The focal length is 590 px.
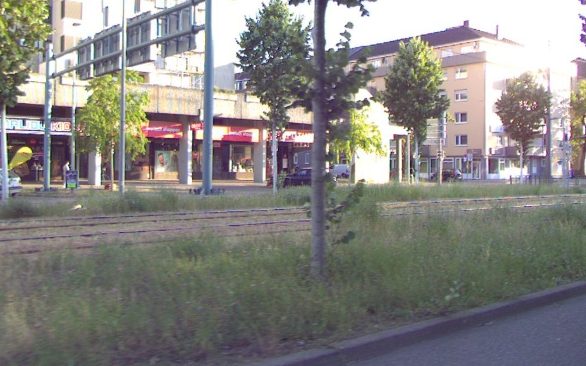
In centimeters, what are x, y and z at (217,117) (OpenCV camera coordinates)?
(-673, -554, 5101)

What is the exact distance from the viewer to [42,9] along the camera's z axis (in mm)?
14271

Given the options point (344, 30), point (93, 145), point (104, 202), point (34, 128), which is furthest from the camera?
point (34, 128)

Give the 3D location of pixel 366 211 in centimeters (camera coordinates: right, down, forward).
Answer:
(131, 50, 1094)

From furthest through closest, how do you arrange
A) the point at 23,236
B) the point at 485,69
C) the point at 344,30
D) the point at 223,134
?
the point at 485,69 → the point at 223,134 → the point at 23,236 → the point at 344,30

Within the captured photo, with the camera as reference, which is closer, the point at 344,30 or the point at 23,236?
the point at 344,30

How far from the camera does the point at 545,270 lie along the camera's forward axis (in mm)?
7395

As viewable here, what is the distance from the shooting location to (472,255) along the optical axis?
26.5 feet

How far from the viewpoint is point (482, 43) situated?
253 ft

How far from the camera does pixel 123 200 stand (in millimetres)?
15326

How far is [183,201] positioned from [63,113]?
23010 millimetres

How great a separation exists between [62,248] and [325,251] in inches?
139

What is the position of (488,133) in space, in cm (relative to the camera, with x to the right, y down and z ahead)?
(2399, -597, 7531)

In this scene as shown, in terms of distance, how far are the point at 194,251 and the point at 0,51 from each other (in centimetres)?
966

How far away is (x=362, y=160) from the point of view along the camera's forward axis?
54415 mm

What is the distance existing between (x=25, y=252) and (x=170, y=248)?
6.73 ft

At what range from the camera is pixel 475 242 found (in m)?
8.40

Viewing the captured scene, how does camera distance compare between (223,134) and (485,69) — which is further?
(485,69)

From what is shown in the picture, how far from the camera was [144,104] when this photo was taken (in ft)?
126

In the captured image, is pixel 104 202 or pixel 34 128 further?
pixel 34 128

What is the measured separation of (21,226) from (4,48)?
5973 millimetres

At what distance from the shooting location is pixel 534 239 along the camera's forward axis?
28.3 ft

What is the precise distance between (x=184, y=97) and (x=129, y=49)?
1733 cm
